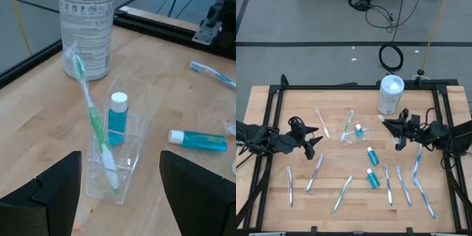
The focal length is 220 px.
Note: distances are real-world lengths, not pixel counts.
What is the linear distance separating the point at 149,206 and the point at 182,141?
125mm

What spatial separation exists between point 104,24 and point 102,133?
9.11 inches

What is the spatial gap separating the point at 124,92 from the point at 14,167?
26.1cm

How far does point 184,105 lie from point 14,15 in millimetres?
3034

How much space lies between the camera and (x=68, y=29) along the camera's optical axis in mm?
403

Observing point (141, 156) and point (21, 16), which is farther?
point (21, 16)

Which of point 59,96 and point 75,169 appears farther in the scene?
point 59,96

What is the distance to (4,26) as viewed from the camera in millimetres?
2505

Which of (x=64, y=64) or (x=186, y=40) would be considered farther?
(x=186, y=40)

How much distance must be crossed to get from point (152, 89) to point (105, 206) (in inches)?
10.94

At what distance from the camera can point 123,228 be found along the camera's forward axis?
0.271 metres

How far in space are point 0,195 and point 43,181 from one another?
0.262 m

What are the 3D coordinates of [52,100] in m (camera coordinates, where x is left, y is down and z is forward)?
(0.131, -0.034, 0.423)

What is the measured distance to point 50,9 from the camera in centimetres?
296.6

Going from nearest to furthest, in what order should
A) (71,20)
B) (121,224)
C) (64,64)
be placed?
(121,224) → (71,20) → (64,64)

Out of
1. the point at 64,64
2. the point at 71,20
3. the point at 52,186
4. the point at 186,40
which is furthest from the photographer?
the point at 186,40

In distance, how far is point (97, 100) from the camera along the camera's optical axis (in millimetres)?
436

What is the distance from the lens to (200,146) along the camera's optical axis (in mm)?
366

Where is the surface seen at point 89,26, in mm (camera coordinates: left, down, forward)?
(52, -166, 392)

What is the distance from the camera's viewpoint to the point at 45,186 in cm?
6.7

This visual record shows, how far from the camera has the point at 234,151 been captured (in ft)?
1.249

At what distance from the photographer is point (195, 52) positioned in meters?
0.620

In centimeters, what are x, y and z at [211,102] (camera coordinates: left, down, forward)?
(-19.3, -3.1, 46.8)
